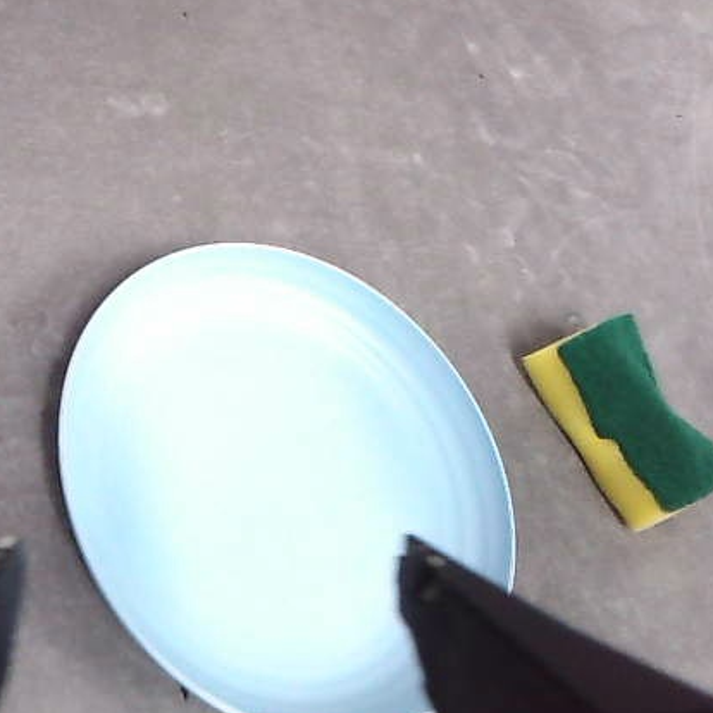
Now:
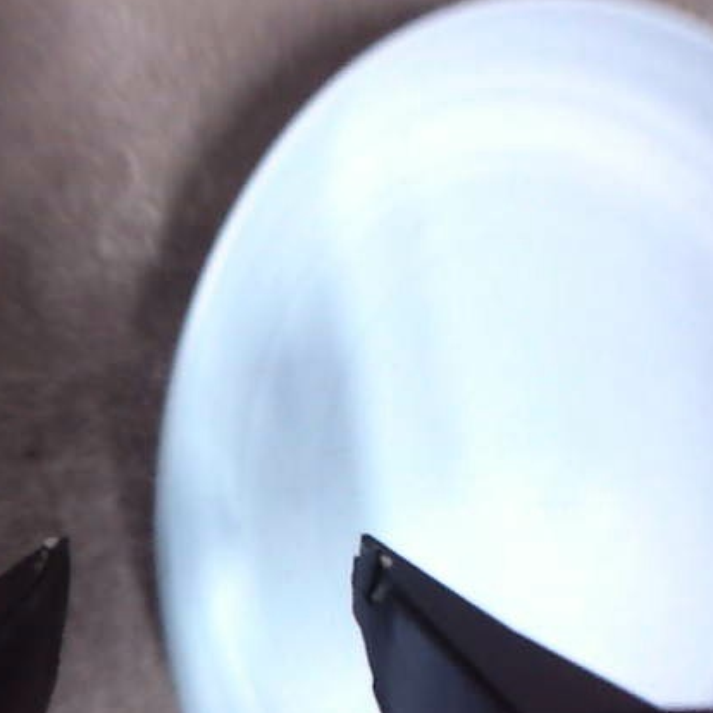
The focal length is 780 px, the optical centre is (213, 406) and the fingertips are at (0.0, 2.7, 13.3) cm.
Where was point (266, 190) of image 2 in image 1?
[105, 323]
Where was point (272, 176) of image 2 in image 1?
[109, 317]
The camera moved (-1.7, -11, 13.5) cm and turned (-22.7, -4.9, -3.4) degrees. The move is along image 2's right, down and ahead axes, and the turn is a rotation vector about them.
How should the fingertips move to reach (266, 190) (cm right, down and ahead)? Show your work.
Same point in image 1: (105, 323)
Lens distortion: small
Without the rotation = (105, 323) rotated by (22.7, 4.9, 3.4) degrees = (179, -25)
Disparity in y = -25 - 190 = -215 px
Pixels from centre = -25 - 406 = -431 px
Depth = (focal length * move down - pixels from centre * move ahead) / disparity = (780 * (-11) - (-431) * 13.5) / (-215) = (-8580 - (-5818.5)) / (-215) = -2761.5 / (-215) = 12.8 cm
Right of the camera = (x - centre x) * depth / focal length = (266 - 213) * 12.8 / 780 = 0.9 cm
Down from the camera = (y - centre y) * depth / focal length = (190 - 406) * 12.8 / 780 = -3.5 cm
Offset = (right, down, depth) - fingertips = (0.9, -3.5, 12.8) - (0.0, 2.7, 13.3) = (0.9, -6.2, -0.5) cm
Between the fingers? no
